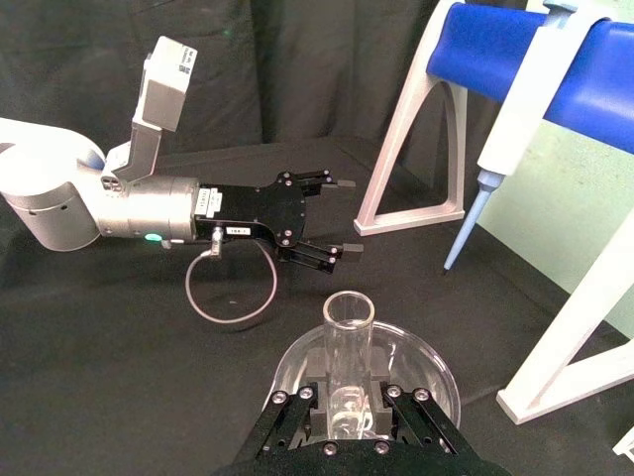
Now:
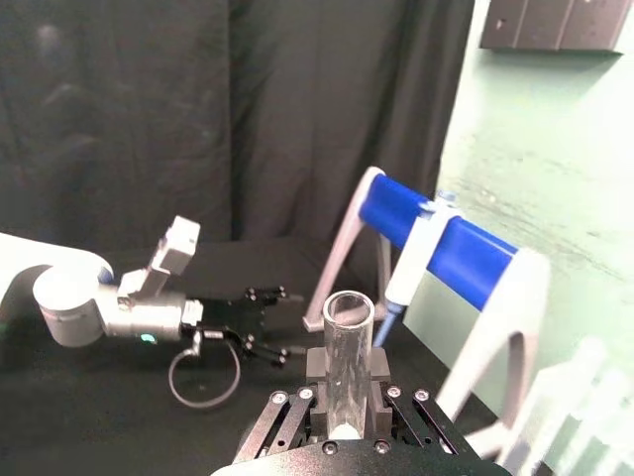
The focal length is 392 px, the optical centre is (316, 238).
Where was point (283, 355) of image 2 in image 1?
[333, 254]
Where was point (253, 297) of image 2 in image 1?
[288, 183]
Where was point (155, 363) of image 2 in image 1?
[176, 276]
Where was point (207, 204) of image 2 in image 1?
[230, 98]
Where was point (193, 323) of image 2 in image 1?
[210, 215]
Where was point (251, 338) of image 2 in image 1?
[288, 233]
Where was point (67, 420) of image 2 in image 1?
[71, 341]
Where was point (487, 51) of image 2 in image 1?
out of view
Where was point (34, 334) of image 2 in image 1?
[37, 247]
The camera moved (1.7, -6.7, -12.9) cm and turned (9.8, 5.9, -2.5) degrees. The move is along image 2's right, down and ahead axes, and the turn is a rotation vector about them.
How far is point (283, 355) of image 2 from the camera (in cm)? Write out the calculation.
Match in image 1: (333, 254)
Lens distortion: small
Without the rotation = (333, 254) rotated by (-9.8, -5.9, 2.5) degrees = (290, 322)
Parallax in y = 322 − 355 = -33 px
Pixels from centre = 322 − 238 = 84 px
Depth = (focal length × move down − pixels from centre × move ahead) / parallax = (392 × (-6.7) − 84 × (-12.9)) / (-33) = (-2626.4 − (-1083.6)) / (-33) = -1542.8 / (-33) = 46.8 cm
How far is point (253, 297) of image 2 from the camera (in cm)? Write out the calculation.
Match in image 1: (288, 183)
Lens distortion: small
Without the rotation = (288, 183) rotated by (-9.8, -5.9, 2.5) degrees = (248, 248)
Parallax in y = 248 − 297 = -49 px
Pixels from centre = 248 − 238 = 10 px
Depth = (focal length × move down − pixels from centre × move ahead) / parallax = (392 × (-6.7) − 10 × (-12.9)) / (-49) = (-2626.4 − (-129)) / (-49) = -2497.4 / (-49) = 51.0 cm
